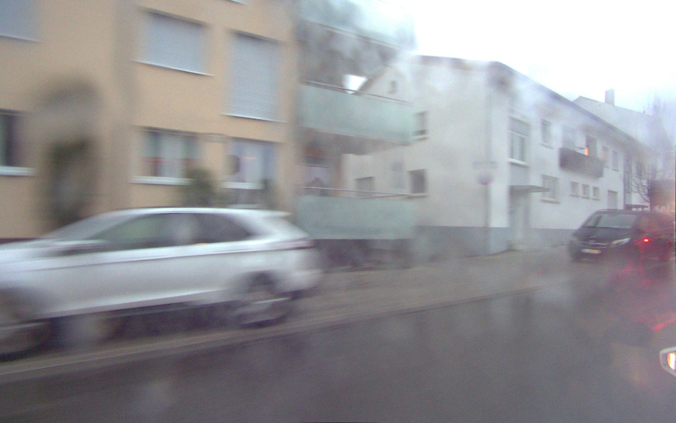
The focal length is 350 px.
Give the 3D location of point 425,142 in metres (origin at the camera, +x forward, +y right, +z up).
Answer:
(16.85, 4.14, 3.34)

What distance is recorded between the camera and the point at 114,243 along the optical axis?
4.15m

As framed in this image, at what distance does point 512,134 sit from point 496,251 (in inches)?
221

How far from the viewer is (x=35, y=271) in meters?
3.84

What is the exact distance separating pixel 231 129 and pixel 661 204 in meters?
38.8

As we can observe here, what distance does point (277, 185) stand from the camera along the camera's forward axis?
967 cm

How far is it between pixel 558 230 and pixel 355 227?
14.8m

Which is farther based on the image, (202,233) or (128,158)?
(128,158)

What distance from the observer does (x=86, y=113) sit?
7414 mm

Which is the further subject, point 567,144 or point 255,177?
point 567,144

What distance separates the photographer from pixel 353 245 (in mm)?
10662

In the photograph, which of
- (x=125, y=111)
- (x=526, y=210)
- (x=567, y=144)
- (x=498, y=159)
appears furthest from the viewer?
(x=567, y=144)

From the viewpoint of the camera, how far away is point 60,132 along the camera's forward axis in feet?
22.8

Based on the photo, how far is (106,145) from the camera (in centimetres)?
793

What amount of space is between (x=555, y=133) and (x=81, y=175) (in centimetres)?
2104

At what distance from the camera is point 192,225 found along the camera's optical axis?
4.68m

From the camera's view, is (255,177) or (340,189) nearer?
(255,177)

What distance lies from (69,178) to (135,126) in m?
1.88

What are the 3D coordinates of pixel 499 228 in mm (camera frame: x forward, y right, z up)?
(15194, 6950, -608)

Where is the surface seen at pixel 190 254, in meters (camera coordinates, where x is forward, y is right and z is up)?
(4.52, -1.96, -0.51)

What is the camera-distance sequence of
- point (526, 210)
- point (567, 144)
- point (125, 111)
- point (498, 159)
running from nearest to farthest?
point (125, 111) < point (498, 159) < point (526, 210) < point (567, 144)

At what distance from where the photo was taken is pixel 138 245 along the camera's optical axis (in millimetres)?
4294

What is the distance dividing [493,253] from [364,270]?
755 cm
